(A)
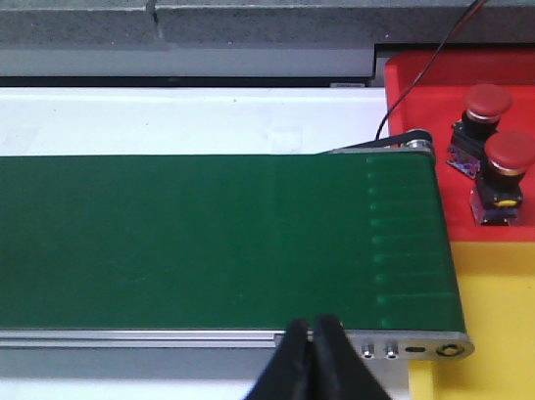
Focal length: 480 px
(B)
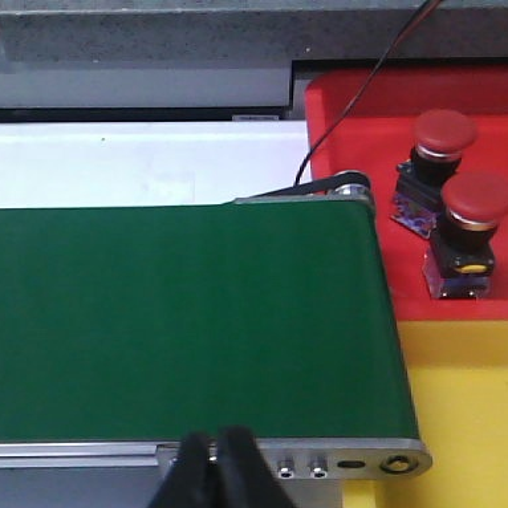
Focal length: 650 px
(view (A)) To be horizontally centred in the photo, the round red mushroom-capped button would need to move left.
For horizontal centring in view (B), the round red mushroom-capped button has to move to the left.
